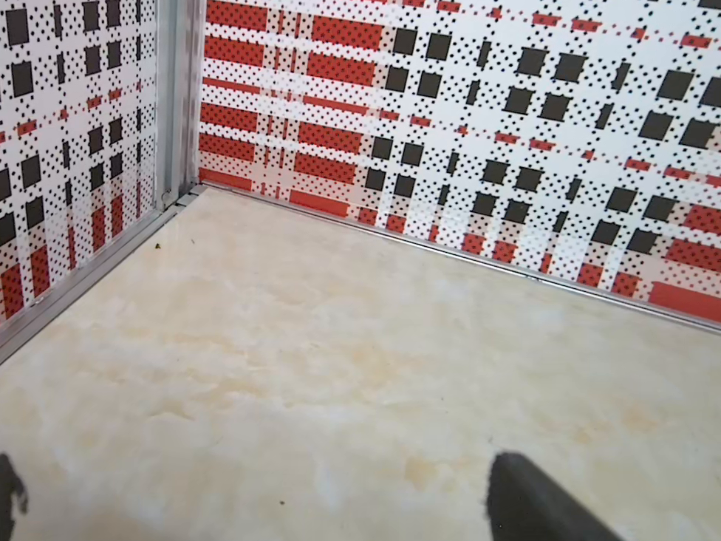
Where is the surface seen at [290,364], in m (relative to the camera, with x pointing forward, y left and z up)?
(0.338, 0.049, -0.057)

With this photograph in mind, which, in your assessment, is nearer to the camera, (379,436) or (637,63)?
(379,436)

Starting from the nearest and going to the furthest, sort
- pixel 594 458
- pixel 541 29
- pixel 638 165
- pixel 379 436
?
pixel 379 436
pixel 594 458
pixel 541 29
pixel 638 165

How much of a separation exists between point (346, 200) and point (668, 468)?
0.333m

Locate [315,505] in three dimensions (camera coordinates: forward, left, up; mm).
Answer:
(265, 26, -108)

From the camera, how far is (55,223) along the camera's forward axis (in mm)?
384

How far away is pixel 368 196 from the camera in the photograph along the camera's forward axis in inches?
21.89

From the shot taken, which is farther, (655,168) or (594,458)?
(655,168)

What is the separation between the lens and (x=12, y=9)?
274 mm

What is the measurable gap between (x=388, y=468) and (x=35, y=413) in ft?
0.642

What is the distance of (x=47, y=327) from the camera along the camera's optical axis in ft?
0.995

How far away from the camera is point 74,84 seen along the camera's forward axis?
0.356 meters

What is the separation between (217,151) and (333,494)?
15.39 inches

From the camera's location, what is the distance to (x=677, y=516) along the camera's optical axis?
32.5cm

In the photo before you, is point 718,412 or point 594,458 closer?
point 594,458

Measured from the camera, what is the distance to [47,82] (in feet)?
1.067

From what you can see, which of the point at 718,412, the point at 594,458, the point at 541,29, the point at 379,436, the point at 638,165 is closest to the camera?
the point at 379,436

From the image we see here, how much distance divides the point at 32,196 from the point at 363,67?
0.326 m

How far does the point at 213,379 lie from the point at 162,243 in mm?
154

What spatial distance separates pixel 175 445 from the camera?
10.50 inches

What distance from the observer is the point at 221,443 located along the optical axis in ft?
0.907

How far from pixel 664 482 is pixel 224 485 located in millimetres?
248

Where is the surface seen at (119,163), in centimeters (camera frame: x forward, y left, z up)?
(45.3, 24.1, 9.9)
